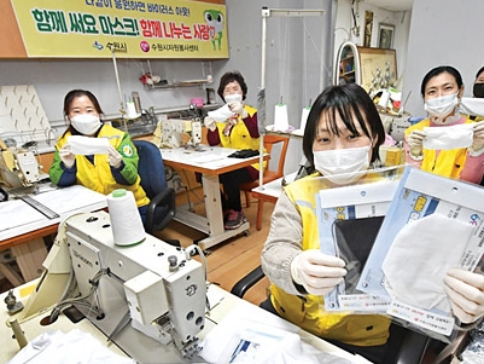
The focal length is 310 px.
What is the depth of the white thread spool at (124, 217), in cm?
82.9
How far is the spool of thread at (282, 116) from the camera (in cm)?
214.3
